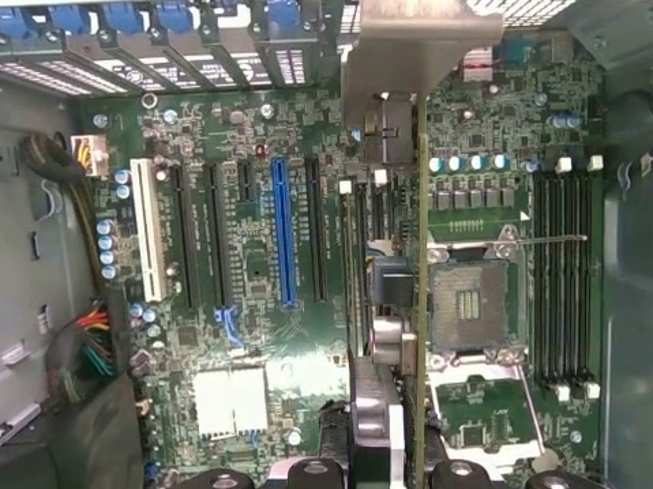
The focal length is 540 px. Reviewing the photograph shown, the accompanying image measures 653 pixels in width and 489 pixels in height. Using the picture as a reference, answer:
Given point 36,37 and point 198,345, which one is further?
point 198,345

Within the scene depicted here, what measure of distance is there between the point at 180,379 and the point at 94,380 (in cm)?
5.9

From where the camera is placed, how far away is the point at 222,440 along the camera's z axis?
0.352m

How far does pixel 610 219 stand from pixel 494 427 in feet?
0.515

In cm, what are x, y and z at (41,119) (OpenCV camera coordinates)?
(-15.2, -6.7, 29.5)

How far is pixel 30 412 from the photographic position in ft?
0.845

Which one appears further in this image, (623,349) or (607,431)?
(607,431)

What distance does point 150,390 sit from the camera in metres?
0.348

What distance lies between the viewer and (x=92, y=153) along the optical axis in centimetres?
30.9

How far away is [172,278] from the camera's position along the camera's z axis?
33.8 centimetres

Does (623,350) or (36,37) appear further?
(623,350)

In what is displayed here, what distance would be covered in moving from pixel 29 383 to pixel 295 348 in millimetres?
149

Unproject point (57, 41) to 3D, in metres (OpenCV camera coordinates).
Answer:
(-0.107, -0.081, 0.220)

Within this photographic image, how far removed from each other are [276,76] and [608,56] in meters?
0.176

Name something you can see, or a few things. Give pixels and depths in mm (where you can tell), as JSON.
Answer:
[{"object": "processor socket", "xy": [473, 301], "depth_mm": 344}, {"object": "gpu", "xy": [421, 284]}]

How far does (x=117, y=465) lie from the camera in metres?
0.295

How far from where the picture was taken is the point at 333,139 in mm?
333

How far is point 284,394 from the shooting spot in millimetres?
349
